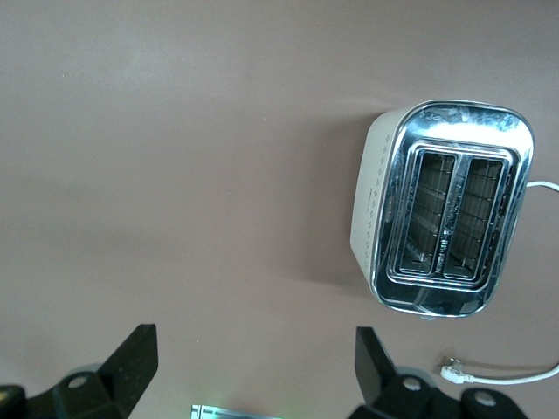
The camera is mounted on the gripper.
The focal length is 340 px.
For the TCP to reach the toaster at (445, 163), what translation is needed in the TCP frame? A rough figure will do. Right: 197 mm / up: 87 mm / forward: 222 mm
